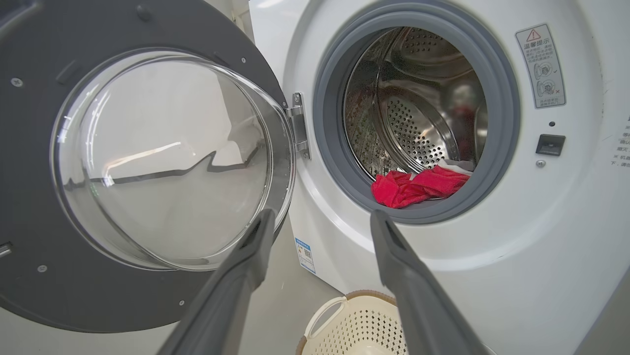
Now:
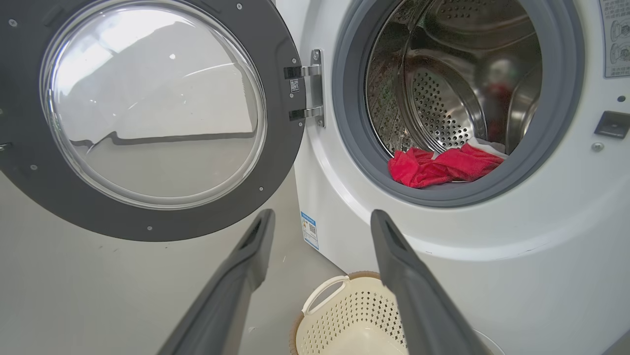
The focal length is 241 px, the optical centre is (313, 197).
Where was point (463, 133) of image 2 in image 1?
[438, 151]
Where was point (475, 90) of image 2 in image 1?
[442, 114]
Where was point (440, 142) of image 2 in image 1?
[418, 160]
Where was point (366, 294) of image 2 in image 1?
[364, 312]
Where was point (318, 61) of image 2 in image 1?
[299, 102]
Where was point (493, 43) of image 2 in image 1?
[453, 72]
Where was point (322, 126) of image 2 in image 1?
[308, 158]
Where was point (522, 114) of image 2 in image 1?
[486, 132]
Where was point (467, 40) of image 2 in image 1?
[430, 71]
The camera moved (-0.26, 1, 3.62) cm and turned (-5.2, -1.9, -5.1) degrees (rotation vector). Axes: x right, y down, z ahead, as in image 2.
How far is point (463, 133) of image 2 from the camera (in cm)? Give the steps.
Match in image 1: (438, 151)
Lens distortion: small
With the camera's turn undone = (438, 151) rotated by (5.2, 1.9, 5.1) degrees = (456, 139)
Shift in x = 456 − 463 = -7 px, too small to triangulate
Estimated depth ≈ 64.8 cm
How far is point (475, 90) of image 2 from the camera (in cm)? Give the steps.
Match in image 1: (442, 114)
Lens distortion: small
With the camera's turn undone = (442, 114) rotated by (5.2, 1.9, 5.1) degrees = (466, 100)
Shift in y = 100 − 90 = 10 px
Pixels from centre = 100 − 197 = -97 px
Depth = (focal length × move down − pixels from centre × move ahead) ÷ shift = (241 × 1 − (-97) × 3.62) ÷ 10 = (241 − (-351.14)) ÷ 10 = 592.14 ÷ 10 = 59.2 cm
